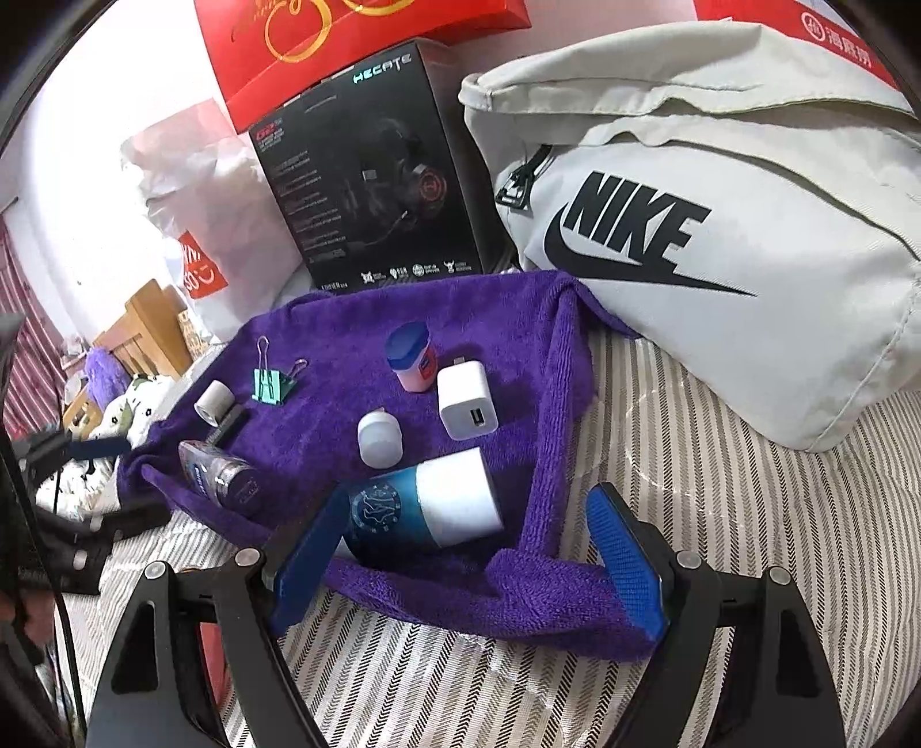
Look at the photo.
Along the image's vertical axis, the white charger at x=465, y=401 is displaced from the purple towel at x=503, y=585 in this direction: up.
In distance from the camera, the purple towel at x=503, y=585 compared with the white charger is closer.
